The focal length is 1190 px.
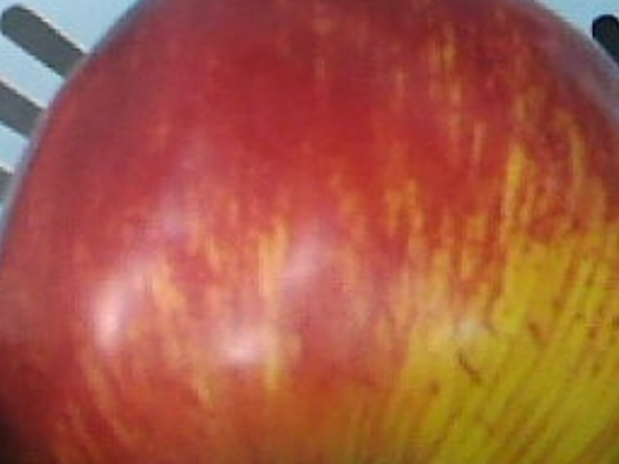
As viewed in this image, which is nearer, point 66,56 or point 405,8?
point 405,8

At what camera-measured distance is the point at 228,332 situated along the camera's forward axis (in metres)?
0.10

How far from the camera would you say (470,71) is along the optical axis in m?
0.11

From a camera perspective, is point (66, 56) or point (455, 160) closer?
point (455, 160)

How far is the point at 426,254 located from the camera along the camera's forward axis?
9.9cm

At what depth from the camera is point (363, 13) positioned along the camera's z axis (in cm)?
10.9

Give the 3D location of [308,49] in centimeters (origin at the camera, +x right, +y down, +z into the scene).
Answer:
(0.0, -1.6, 10.7)

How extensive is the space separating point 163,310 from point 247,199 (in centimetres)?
1.1

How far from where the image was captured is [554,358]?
97 mm

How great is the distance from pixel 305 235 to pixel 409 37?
2.2cm

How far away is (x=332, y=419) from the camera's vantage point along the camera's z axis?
9.8 centimetres

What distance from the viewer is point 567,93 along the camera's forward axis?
109mm

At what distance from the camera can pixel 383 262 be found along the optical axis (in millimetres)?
98

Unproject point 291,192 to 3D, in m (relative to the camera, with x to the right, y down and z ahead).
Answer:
(-0.002, -0.003, 0.100)

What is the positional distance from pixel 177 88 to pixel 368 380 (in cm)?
3.1

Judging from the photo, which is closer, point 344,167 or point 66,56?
point 344,167

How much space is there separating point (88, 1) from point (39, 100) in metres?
0.02

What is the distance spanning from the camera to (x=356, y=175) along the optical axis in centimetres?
10.1

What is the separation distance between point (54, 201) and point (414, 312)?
0.115ft

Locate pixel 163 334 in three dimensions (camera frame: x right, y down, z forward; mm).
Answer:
(-12, 8, 98)

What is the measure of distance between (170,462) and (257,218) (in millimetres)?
20
